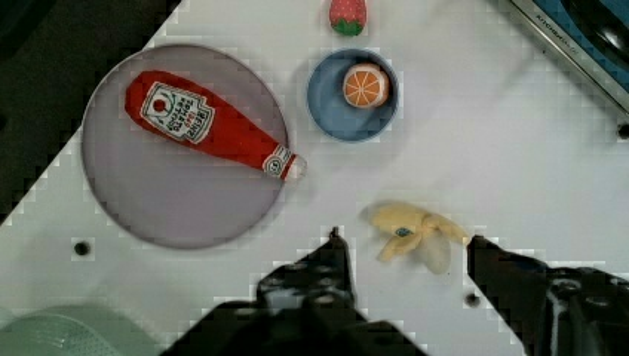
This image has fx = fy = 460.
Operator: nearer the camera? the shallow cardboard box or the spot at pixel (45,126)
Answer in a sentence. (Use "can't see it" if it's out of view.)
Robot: can't see it
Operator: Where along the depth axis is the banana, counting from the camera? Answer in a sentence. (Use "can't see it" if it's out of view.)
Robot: That's 0.559 m.
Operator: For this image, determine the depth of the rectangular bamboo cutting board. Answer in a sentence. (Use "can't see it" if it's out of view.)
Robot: can't see it
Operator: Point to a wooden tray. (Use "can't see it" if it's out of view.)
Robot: can't see it
